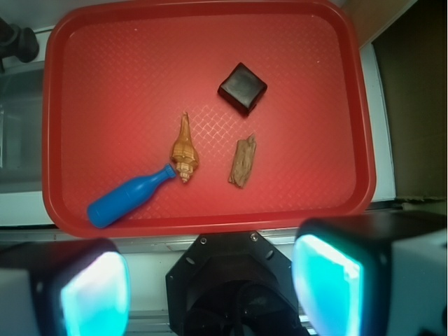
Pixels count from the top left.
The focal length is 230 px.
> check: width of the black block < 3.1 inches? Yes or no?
Yes
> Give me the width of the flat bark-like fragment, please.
0.9 inches
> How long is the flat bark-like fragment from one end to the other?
2.5 inches
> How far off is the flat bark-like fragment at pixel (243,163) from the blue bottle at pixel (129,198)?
5.3 inches
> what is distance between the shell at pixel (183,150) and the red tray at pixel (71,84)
6.9 inches
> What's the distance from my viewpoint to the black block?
10.7 inches
